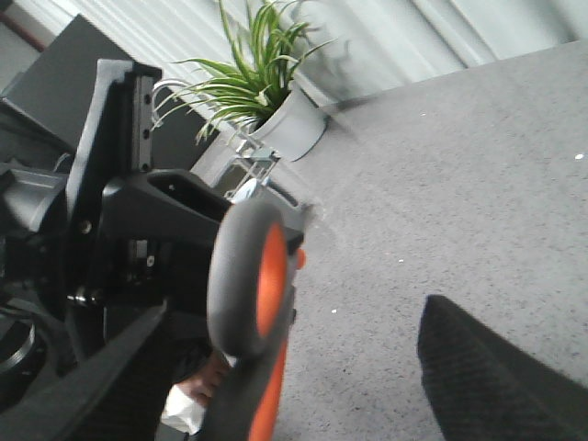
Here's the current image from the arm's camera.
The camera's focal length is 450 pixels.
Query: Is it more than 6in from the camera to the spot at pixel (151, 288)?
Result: yep
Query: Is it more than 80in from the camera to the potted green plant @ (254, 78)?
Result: nope
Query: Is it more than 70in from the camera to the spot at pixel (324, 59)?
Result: nope
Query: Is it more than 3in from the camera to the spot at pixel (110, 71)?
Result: yep
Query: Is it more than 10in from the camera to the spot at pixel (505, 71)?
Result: yep
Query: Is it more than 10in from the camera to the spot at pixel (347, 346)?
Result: yep
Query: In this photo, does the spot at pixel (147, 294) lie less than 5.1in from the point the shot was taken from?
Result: nope
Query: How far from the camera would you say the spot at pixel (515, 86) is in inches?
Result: around 24.8in
